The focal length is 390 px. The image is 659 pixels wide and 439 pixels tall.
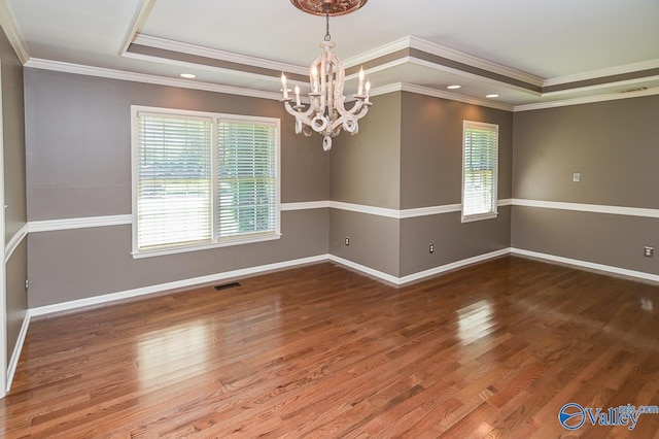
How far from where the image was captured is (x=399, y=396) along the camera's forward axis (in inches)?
99.1

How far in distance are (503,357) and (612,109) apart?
4154mm

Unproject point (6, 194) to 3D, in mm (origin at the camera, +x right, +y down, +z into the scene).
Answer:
(-2205, -172, 2650)

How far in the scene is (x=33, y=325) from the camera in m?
3.55

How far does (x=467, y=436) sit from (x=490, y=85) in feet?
12.8

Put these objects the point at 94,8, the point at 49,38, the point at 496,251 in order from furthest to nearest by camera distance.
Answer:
the point at 496,251, the point at 49,38, the point at 94,8

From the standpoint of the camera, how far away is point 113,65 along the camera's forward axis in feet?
12.4

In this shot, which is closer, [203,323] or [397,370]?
[397,370]

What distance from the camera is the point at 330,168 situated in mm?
5820

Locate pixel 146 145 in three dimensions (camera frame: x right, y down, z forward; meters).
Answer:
(-2.01, -0.81, 4.26)

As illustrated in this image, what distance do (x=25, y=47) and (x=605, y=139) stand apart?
6642mm

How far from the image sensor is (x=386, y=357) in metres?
3.03

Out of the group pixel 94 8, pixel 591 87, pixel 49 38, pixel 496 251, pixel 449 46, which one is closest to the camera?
pixel 94 8

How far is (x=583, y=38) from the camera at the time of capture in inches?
140

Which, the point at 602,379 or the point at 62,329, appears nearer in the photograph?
the point at 602,379

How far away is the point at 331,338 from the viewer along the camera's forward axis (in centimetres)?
335

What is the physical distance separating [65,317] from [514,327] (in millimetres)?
4244

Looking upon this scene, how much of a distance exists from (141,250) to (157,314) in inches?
33.3

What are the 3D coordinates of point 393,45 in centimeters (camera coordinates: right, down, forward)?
(61, -164, 368)

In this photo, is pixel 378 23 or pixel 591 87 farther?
pixel 591 87

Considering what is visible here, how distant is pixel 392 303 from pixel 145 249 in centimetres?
281

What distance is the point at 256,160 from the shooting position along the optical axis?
16.8 ft

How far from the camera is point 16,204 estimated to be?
10.1ft
